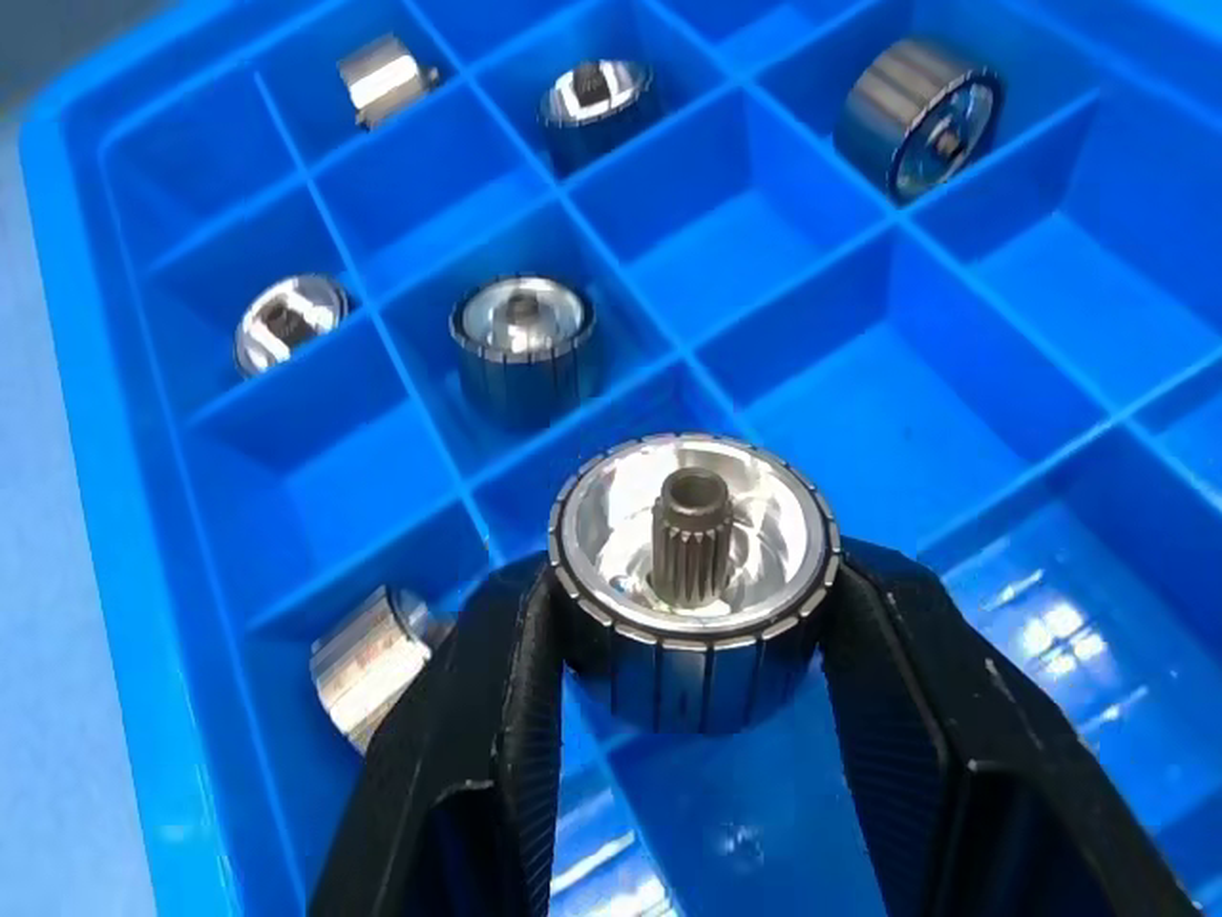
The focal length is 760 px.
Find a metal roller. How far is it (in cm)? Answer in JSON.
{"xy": [692, 583], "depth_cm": 9.2}
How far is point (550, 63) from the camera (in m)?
0.200
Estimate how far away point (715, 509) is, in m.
0.090
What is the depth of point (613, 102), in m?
0.192
